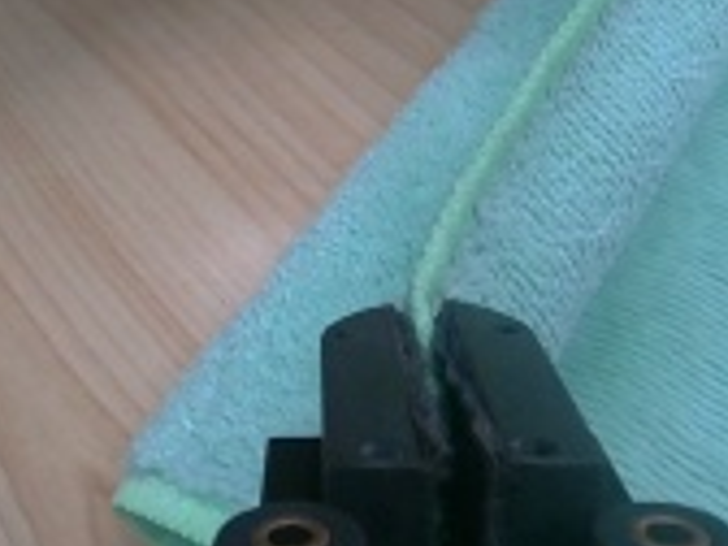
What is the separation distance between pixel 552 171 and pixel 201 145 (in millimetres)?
88

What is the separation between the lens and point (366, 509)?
7.6 centimetres

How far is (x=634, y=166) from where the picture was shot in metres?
0.166

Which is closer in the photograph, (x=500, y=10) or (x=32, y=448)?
(x=32, y=448)

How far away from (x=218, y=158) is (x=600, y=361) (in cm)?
9.3

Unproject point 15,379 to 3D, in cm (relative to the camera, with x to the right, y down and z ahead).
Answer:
(-6.8, 2.1, 18.1)

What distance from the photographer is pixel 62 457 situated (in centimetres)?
17.1

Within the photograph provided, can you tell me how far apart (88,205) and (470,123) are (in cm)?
8.4

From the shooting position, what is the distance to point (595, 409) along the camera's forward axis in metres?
0.166

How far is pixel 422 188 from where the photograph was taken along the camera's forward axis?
17.8cm

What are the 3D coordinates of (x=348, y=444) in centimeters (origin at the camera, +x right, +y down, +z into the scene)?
(-0.1, 1.5, 7.9)

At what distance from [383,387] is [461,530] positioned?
1.5cm

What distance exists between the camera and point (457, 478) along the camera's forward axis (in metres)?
0.085

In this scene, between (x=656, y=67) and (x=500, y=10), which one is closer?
(x=656, y=67)

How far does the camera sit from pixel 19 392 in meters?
0.180

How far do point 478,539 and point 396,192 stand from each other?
0.108m

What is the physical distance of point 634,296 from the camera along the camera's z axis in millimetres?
179

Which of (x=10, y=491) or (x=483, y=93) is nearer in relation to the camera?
(x=10, y=491)

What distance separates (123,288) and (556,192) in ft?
0.294

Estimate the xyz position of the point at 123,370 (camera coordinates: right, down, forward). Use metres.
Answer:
(-0.047, 0.019, 0.180)

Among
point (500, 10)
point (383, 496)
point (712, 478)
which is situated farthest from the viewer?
point (500, 10)

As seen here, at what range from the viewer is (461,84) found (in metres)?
0.196

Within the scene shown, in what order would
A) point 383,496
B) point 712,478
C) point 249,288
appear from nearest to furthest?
point 383,496, point 712,478, point 249,288
